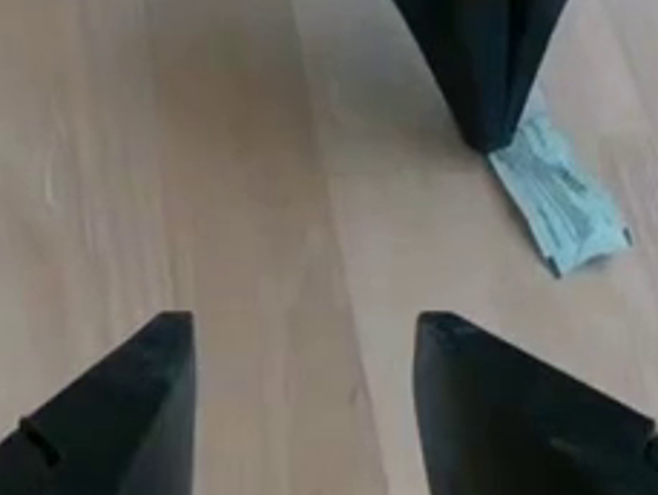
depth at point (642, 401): 0.27 meters
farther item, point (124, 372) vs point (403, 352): Point (403, 352)
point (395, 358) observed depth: 0.23 meters
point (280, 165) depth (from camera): 0.24 meters
